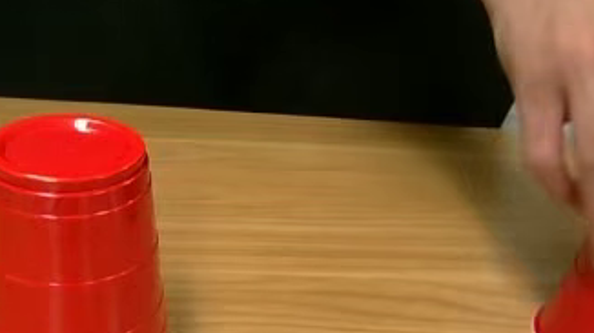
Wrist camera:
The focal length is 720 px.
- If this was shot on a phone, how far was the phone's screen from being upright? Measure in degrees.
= 25
